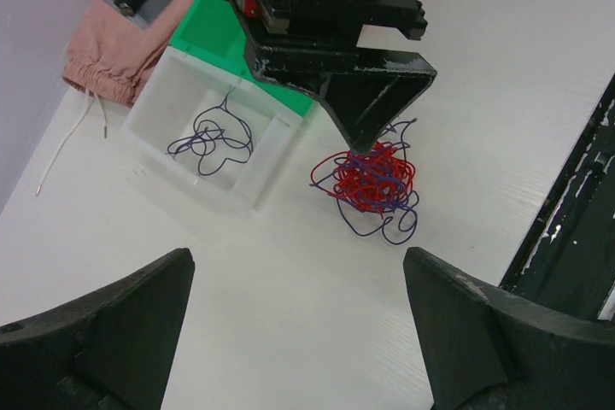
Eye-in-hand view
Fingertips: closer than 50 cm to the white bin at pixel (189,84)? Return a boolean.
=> true
